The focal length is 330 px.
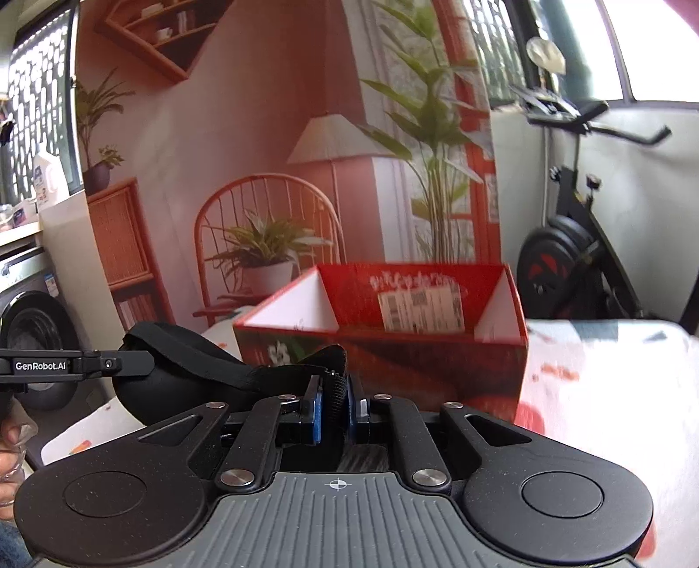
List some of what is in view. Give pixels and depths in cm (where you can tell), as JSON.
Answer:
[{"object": "black eye mask", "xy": [174, 375], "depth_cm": 21.3}, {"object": "open red box", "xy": [419, 332]}]

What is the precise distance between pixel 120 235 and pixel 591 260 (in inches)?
55.97

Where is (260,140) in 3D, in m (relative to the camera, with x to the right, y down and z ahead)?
(-0.196, -0.433, 0.769)

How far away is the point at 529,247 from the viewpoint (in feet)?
3.565

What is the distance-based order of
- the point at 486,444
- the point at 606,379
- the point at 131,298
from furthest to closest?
the point at 131,298
the point at 606,379
the point at 486,444

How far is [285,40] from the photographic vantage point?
26.08 inches

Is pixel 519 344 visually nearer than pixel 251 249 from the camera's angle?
Yes

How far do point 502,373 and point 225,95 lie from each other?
88.6 cm

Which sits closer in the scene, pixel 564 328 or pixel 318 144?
pixel 564 328

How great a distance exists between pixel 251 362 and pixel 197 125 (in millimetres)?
714

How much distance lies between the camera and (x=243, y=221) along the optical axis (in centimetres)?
84.5

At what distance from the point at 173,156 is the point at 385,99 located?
598 millimetres

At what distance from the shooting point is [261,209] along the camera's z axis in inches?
33.01

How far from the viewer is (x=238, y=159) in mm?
781

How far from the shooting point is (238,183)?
805mm

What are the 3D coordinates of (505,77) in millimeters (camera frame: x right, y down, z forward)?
(881, -1173, 1200)

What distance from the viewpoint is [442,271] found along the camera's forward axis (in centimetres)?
46.3

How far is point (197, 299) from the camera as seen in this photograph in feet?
3.000
